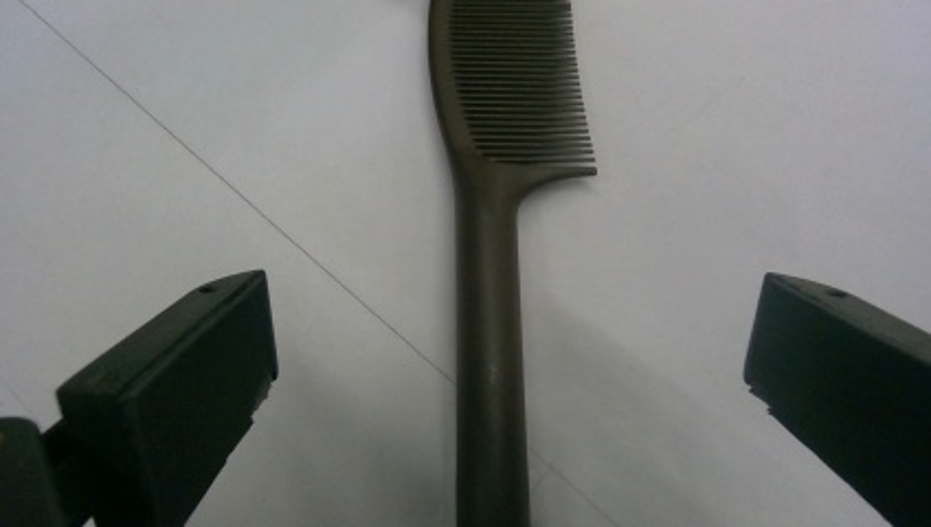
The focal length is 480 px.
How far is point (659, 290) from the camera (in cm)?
14.7
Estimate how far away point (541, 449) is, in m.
0.138
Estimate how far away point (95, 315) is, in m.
0.154
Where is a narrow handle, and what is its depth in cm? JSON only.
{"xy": [492, 492], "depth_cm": 12.1}
